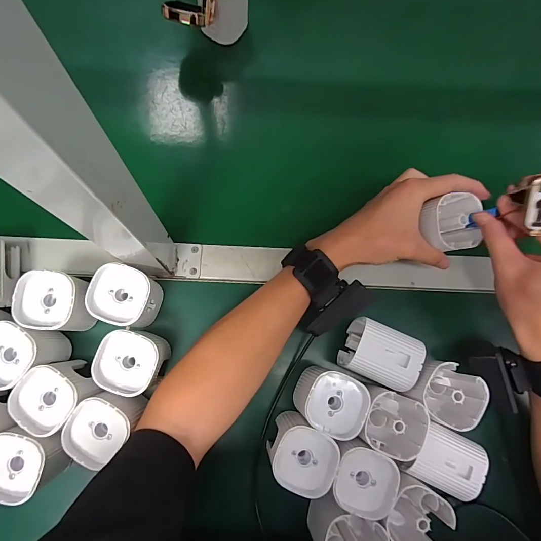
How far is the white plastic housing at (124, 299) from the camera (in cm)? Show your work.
Opposite edges: (89, 284), (159, 310)
True span ≈ 7.6 cm
Span in pixels = sqrt((159 - 89)^2 + (310 - 284)^2) = 75 px
Focal length ≈ 330 px
Depth = focal length * true span / span in pixels = 330 * 7.6 / 75 = 33.4 cm
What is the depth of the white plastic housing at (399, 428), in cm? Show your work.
Opposite edges: (367, 417), (426, 436)
True span ≈ 6.1 cm
Span in pixels = sqrt((426 - 367)^2 + (436 - 417)^2) = 62 px
Depth = focal length * true span / span in pixels = 330 * 6.1 / 62 = 32.5 cm
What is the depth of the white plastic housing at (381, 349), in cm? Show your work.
Opposite edges: (346, 333), (422, 367)
True span ≈ 8.4 cm
Span in pixels = sqrt((422 - 346)^2 + (367 - 333)^2) = 83 px
Depth = focal length * true span / span in pixels = 330 * 8.4 / 83 = 33.4 cm
